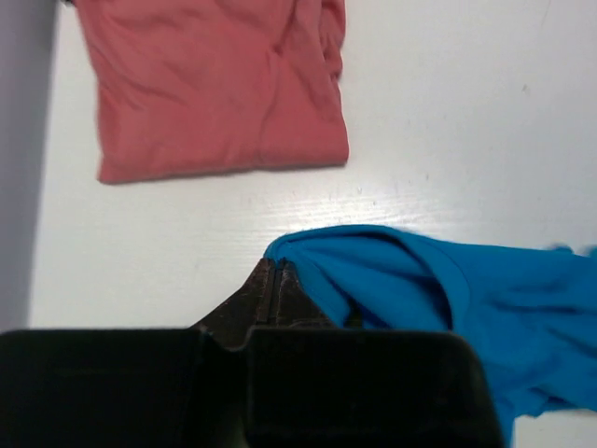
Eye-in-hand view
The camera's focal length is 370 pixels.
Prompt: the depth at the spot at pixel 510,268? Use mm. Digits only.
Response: 271

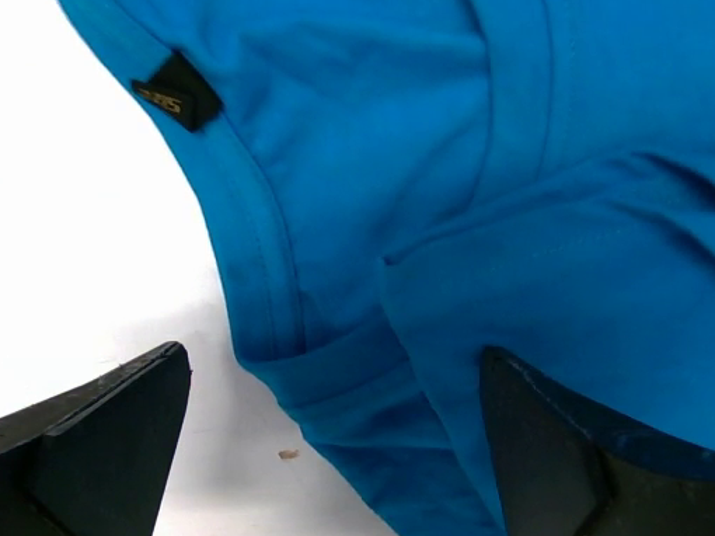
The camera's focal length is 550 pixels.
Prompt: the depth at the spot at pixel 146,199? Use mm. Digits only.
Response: 169

